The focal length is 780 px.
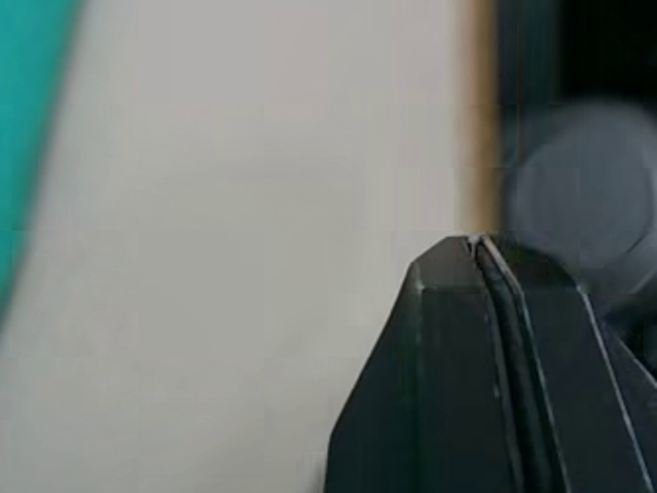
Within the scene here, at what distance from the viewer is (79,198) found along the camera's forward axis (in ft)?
0.381

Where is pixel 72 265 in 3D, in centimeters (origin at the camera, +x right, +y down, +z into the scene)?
(-3.6, 0.3, 11.4)

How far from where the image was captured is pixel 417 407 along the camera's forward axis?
0.209ft

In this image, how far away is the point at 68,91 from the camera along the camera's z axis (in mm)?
119

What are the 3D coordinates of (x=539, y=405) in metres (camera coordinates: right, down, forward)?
(0.017, 0.013, 0.063)

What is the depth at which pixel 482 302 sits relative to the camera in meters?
0.073

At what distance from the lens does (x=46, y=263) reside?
11.4cm

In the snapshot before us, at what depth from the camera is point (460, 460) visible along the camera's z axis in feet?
0.198

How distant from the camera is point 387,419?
67 millimetres

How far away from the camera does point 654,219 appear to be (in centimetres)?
31.6

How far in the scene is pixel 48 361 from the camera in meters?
0.110
